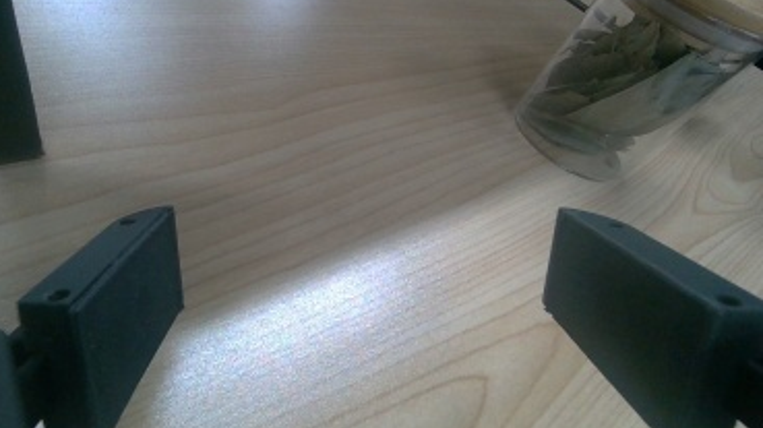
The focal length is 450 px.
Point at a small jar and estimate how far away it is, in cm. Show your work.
Position in the image: (666, 36)
Opposite edges: (581, 21), (692, 104)
Apparent size = sqrt((692 - 581)**2 + (104 - 21)**2) = 139 px
Physical size ~ 5.8 cm
Depth = focal length * physical size / apparent size = 450 * 5.8 / 139 = 18.8 cm
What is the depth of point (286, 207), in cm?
14.9
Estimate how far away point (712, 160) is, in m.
0.28
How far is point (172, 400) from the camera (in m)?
0.10
